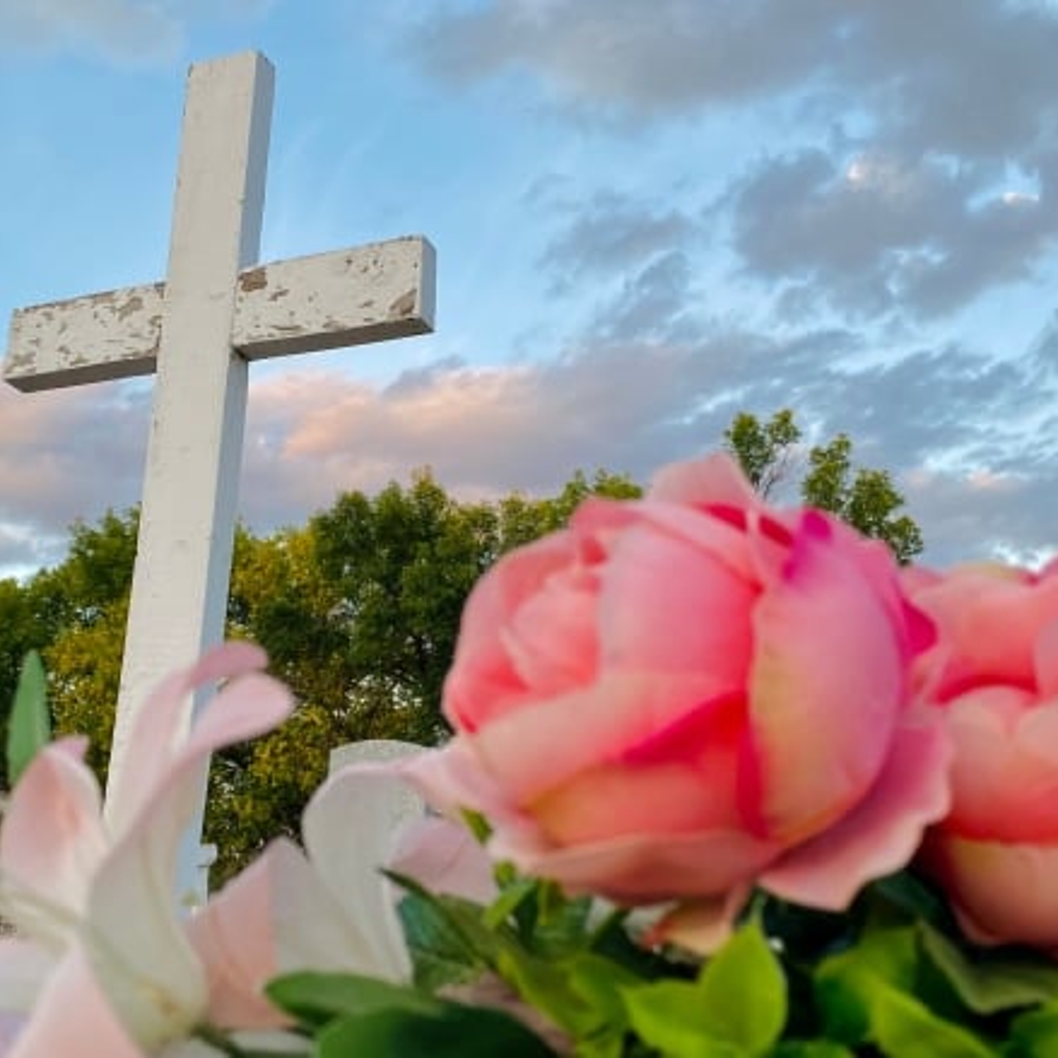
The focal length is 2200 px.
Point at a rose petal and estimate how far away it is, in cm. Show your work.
Position in the image: (823, 683)
Edges: (808, 837), (837, 526)
Apparent span = sqrt((837 - 808)**2 + (837 - 526)**2) = 312 px
True span ~ 5.7 cm
Distance from the camera = focal length * true span / apparent span = 2200 * 5.7 / 312 = 40.2 cm
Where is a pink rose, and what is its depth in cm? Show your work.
Position in the image: (695, 702)
Edges: (449, 678), (941, 731)
Apparent span = sqrt((941 - 449)**2 + (731 - 678)**2) = 495 px
True span ~ 9.1 cm
Distance from the camera = focal length * true span / apparent span = 2200 * 9.1 / 495 = 40.4 cm
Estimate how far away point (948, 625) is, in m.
0.414
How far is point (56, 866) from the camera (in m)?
0.412
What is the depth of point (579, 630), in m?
0.406
